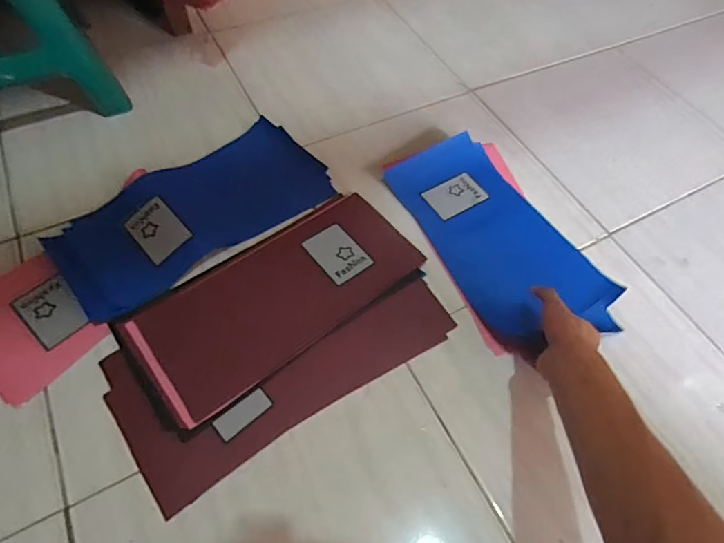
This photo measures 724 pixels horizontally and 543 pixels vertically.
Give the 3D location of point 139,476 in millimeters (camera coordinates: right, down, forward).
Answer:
(-245, 228, 529)

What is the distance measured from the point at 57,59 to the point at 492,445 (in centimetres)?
82.8

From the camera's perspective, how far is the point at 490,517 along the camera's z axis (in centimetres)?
49.3

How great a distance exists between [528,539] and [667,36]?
3.682ft

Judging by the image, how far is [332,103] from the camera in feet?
2.793

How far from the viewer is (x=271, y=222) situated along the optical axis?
706mm

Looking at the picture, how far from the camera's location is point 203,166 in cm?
74.1

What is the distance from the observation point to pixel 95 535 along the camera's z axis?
50.1 centimetres

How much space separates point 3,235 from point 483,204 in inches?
28.03

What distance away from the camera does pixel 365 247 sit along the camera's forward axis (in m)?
0.675

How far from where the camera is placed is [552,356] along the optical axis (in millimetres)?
465

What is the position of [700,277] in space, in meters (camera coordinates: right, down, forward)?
(0.513, 0.009, 0.641)

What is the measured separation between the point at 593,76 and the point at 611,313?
550 millimetres

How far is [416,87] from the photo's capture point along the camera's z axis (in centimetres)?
87.1

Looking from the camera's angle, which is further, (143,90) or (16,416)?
(143,90)

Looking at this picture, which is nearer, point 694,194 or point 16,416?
point 16,416

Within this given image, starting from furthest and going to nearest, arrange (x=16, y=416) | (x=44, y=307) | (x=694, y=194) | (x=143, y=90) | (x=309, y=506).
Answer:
(x=143, y=90) > (x=694, y=194) > (x=44, y=307) > (x=16, y=416) > (x=309, y=506)

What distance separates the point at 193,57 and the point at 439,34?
56.3cm

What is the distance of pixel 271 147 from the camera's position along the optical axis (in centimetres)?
77.0

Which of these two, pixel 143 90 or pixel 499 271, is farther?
pixel 143 90

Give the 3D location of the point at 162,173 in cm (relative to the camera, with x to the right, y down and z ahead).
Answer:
(-30.4, -15.1, 72.9)

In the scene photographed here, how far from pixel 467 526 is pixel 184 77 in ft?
2.805

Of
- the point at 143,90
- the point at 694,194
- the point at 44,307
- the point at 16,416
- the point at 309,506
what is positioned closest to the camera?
the point at 309,506
